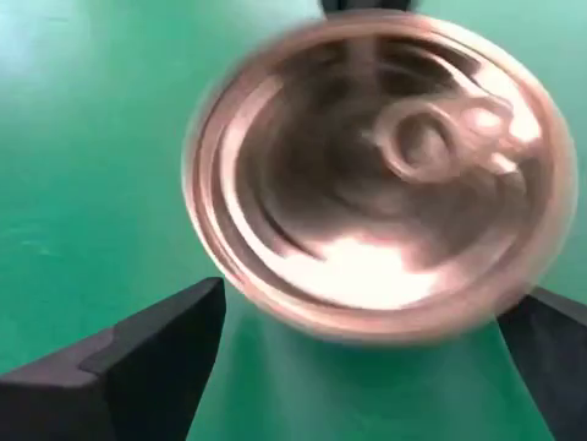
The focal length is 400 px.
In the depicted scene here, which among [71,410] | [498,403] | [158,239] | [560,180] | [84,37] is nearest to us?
[71,410]

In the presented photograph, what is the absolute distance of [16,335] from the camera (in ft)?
0.423

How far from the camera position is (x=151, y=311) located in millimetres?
85

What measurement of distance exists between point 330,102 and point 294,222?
33 mm

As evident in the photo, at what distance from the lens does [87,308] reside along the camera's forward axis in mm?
129

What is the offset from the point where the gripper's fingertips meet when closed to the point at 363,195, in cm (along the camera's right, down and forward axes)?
(-0.2, -2.6, -1.5)

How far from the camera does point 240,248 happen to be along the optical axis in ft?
0.294

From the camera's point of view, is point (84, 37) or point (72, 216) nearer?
point (72, 216)

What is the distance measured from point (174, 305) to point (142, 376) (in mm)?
20

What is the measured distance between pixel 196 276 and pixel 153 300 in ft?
0.049

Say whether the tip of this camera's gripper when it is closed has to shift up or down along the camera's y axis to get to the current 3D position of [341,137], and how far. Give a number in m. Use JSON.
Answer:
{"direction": "up", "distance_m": 0.041}

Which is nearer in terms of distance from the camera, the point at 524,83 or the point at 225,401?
the point at 524,83

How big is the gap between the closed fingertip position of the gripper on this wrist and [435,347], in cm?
2.7

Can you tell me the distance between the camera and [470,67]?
9.2 cm

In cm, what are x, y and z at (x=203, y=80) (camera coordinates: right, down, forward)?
(-3.5, -5.6, 16.1)

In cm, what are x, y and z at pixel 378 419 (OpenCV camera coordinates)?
(2.3, 5.3, 10.4)

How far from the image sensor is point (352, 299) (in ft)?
0.273

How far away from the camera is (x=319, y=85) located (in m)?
0.101

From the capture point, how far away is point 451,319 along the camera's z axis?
0.075 metres

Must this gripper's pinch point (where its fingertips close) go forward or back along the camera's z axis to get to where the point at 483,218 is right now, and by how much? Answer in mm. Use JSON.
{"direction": "back", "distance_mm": 24}

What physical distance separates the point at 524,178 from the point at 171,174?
0.369 ft

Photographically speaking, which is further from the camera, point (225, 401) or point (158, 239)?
point (158, 239)

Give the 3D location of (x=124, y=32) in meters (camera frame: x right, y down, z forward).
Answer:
(-0.073, -0.082, 0.178)

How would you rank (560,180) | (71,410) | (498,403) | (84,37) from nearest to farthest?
(71,410)
(560,180)
(498,403)
(84,37)

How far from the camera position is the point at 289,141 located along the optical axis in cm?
10.0

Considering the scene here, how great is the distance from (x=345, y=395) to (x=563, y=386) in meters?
0.054

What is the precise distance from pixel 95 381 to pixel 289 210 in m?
0.052
